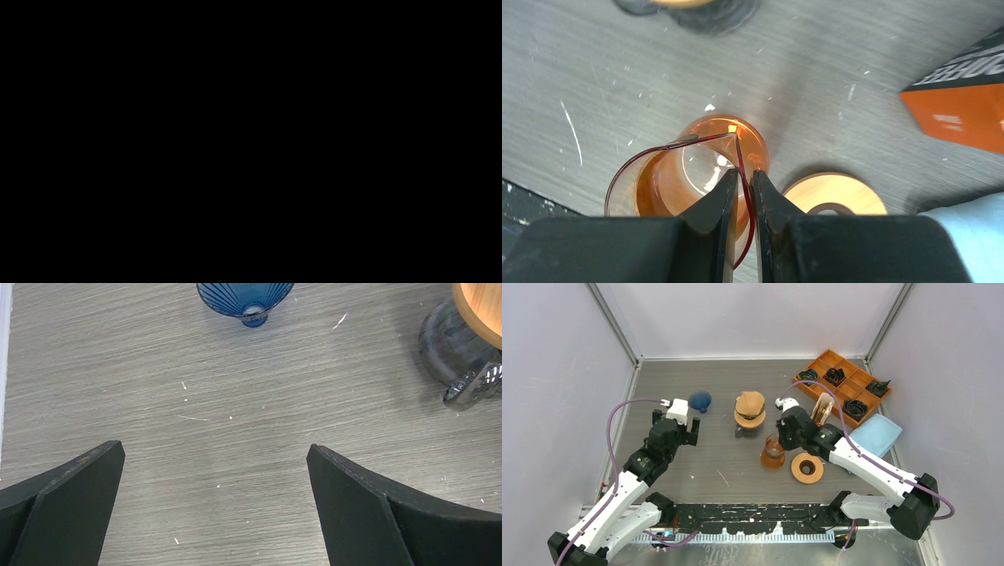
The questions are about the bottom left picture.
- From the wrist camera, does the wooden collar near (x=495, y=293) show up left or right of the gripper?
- Right
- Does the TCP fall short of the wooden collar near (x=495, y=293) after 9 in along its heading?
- No
